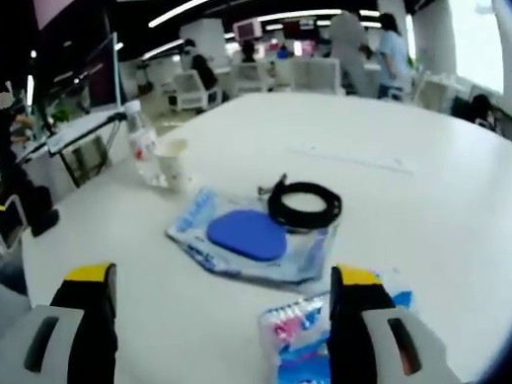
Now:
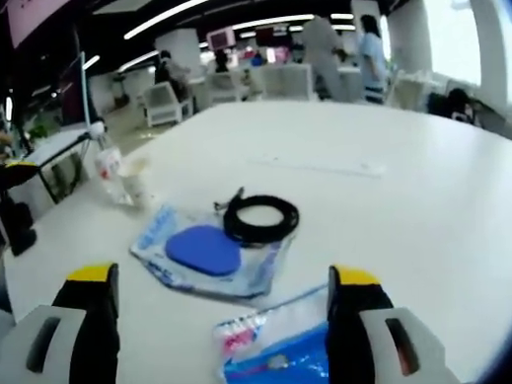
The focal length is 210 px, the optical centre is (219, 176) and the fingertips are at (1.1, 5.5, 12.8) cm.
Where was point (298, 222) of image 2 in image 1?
[341, 211]
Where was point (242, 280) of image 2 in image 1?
[290, 266]
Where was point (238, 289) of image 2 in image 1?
[287, 275]
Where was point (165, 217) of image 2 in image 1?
[205, 201]
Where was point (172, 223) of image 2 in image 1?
[212, 207]
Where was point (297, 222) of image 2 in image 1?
[340, 211]
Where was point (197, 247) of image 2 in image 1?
[241, 231]
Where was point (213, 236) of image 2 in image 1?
[258, 220]
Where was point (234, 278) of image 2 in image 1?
[281, 264]
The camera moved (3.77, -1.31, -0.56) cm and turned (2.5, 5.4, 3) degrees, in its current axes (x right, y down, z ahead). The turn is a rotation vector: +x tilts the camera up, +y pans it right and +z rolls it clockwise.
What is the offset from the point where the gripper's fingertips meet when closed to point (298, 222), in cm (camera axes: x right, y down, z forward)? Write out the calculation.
Same point in image 1: (341, 211)
Lens distortion: too large to triangulate
Depth by eye ~ 26.9 cm
Right of the camera ~ 10.8 cm
Down from the camera ~ 6.4 cm
Offset = (right, down, depth) - fingertips = (10.8, 6.4, 26.9) - (1.1, 5.5, 12.8) = (9.7, 0.9, 14.1) cm
If I closed now, would that point be between the fingertips? no
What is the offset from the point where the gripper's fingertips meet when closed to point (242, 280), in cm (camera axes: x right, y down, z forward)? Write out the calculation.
Same point in image 1: (290, 266)
Lens distortion: too large to triangulate
Depth by eye ~ 21.0 cm
Right of the camera ~ 2.5 cm
Down from the camera ~ 11.5 cm
Offset = (right, down, depth) - fingertips = (2.5, 11.5, 21.0) - (1.1, 5.5, 12.8) = (1.4, 6.0, 8.2) cm
If I closed now, would that point be between the fingertips? no
